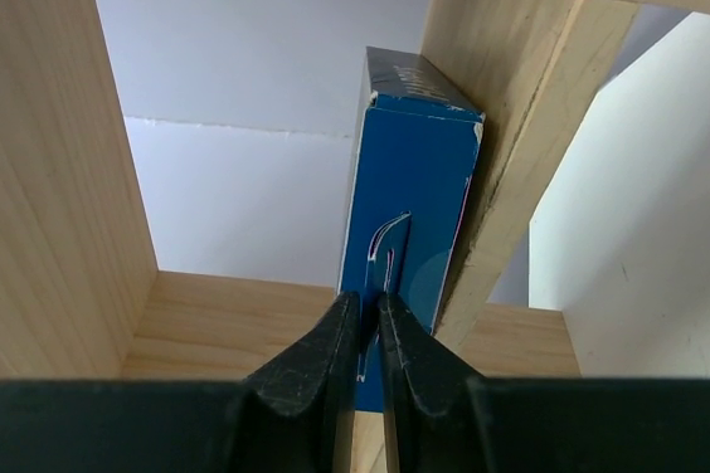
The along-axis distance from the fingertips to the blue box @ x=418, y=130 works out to 21 millimetres.
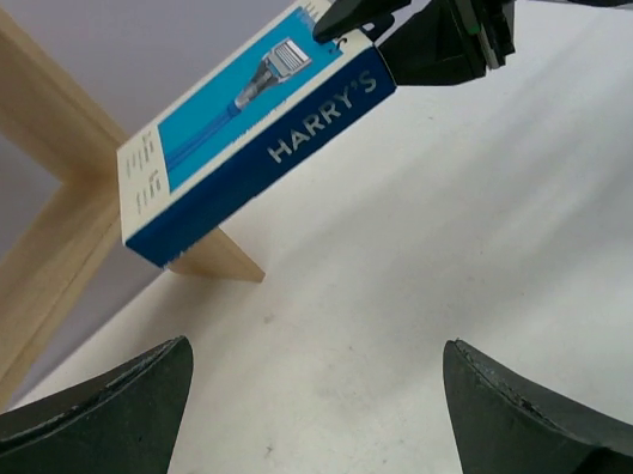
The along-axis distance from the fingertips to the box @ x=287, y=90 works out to 187 millimetres.
